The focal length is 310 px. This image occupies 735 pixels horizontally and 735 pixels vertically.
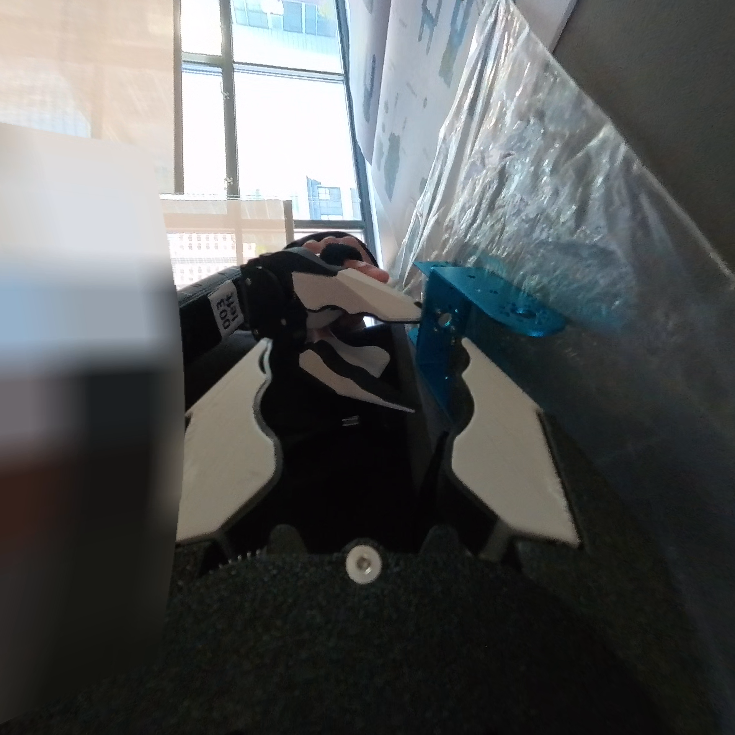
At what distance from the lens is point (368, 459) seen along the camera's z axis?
0.28m

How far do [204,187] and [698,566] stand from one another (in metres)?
2.46

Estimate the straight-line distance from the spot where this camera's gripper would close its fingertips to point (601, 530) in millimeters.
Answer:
113

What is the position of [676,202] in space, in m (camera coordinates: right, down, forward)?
(0.071, -0.038, 0.071)

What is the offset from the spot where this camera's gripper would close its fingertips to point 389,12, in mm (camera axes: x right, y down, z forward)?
(17, -251, 79)

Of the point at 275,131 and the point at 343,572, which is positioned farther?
the point at 275,131

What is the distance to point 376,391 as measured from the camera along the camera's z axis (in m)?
0.21

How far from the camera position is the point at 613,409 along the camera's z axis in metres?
0.09

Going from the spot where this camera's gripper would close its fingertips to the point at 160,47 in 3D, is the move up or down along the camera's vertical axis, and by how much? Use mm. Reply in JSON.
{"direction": "up", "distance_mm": 1853}

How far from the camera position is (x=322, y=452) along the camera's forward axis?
10.74 inches

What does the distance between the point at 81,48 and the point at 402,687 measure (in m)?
2.94

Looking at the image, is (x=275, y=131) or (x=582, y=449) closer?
(x=582, y=449)

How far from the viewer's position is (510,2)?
0.378 ft

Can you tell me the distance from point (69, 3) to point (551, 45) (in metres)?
3.08

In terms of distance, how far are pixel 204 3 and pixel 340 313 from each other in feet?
11.21

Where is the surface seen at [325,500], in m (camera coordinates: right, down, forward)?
(-0.035, 0.113, 0.262)

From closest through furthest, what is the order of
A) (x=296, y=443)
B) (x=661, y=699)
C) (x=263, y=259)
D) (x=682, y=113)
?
1. (x=661, y=699)
2. (x=682, y=113)
3. (x=263, y=259)
4. (x=296, y=443)

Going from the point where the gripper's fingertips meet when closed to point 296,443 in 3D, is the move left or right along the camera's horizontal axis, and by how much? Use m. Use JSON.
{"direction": "left", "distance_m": 0.061}

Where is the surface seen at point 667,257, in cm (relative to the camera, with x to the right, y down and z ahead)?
(7.1, -2.6, 7.3)

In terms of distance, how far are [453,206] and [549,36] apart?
7.1 cm

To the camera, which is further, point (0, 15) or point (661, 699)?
point (0, 15)

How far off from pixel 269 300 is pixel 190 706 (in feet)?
0.72

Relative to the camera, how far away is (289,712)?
3.8 cm

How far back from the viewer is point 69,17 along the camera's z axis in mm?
1726

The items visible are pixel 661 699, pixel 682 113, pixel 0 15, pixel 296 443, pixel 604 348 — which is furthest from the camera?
pixel 0 15

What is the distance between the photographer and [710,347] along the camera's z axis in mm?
67

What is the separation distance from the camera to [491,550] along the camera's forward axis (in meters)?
0.07
